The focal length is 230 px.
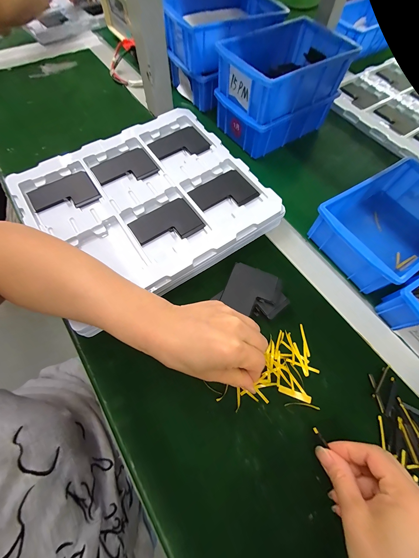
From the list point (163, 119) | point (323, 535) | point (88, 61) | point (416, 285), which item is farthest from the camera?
point (88, 61)

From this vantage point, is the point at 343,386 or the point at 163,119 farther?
the point at 163,119

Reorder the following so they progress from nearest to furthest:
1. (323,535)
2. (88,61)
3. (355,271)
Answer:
(323,535)
(355,271)
(88,61)

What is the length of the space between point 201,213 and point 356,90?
0.507 meters

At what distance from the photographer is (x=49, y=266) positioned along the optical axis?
0.220 meters

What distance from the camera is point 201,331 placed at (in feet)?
0.648

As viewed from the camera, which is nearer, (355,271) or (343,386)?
(343,386)

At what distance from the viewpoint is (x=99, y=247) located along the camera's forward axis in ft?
1.031

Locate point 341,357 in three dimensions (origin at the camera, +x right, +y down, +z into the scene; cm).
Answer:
(16.1, 9.6, 27.6)

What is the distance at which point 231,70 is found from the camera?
1.146 feet

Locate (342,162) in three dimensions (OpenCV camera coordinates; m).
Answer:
(0.258, -0.227, 0.439)

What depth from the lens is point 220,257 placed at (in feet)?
1.048

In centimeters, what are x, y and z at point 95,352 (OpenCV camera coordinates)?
(-13.7, 8.8, 27.1)

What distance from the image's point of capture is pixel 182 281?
30.6 cm

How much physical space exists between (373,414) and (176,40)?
0.660 meters

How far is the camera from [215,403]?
25.1 centimetres

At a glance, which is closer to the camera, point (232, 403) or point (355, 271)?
point (232, 403)

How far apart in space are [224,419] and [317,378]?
0.118 m

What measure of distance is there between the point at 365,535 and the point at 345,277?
26.2cm

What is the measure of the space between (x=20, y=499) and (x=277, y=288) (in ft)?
0.979

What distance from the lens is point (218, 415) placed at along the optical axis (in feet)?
0.810

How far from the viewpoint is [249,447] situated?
23.7cm

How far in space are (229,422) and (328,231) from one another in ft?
0.890
